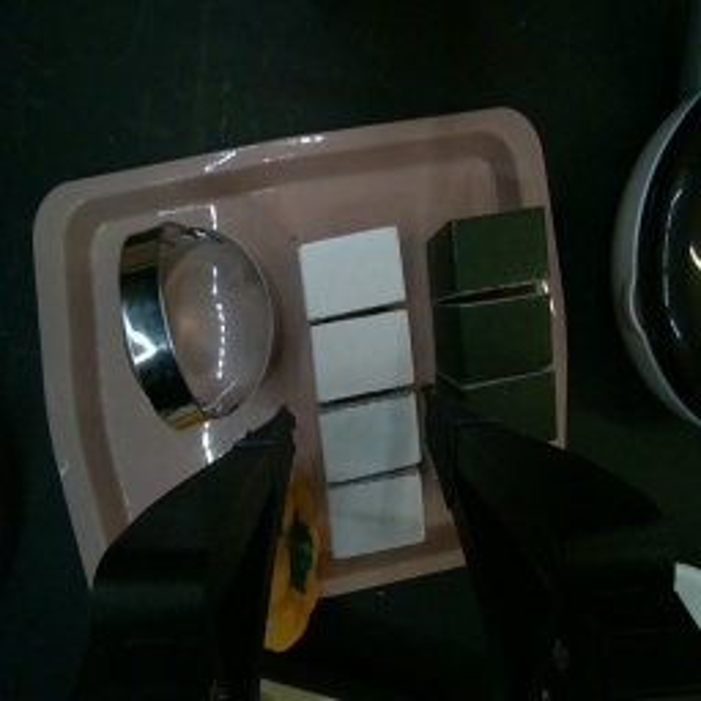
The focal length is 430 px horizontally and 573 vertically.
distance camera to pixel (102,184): 0.199 m.
